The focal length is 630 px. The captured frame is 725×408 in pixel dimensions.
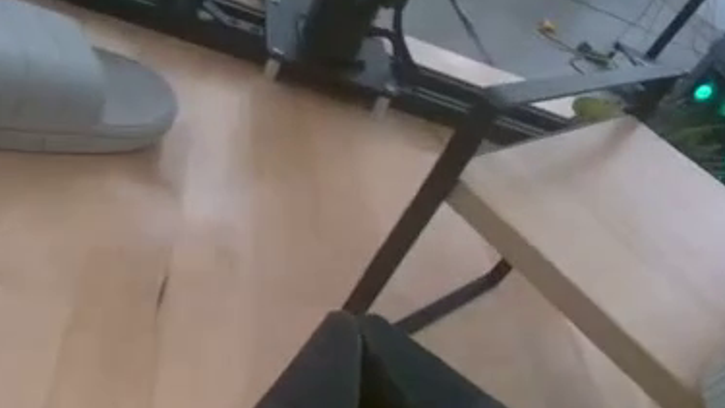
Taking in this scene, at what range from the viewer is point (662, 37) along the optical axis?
4080 mm

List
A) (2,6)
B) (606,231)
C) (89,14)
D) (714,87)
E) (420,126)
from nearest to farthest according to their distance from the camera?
(606,231) < (2,6) < (89,14) < (420,126) < (714,87)

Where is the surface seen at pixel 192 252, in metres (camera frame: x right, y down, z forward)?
(-0.099, 0.028, 0.356)

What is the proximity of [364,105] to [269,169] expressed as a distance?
169 mm

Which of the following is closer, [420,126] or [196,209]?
[196,209]

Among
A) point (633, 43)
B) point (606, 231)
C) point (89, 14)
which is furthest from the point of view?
point (633, 43)

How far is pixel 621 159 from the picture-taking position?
0.332 metres

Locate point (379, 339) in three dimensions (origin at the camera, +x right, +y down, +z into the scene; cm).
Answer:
(0.2, 2.1, 9.5)

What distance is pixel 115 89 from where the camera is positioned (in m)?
0.400

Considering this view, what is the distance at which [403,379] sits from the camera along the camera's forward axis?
80 millimetres

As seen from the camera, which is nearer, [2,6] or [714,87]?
[2,6]

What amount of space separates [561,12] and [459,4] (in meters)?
0.950

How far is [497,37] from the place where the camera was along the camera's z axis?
3.498 metres

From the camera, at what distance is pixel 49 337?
0.898ft

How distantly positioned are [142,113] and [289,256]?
0.133 meters

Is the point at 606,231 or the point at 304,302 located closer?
the point at 606,231

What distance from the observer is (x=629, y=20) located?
168.19 inches

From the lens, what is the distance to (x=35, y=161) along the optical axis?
0.355m

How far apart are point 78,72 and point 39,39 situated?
28mm

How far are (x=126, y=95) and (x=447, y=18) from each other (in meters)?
3.194

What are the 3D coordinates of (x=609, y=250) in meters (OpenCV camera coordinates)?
(0.093, 0.018, 0.250)

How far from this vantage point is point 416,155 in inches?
22.18

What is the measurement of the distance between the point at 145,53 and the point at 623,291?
0.407 metres
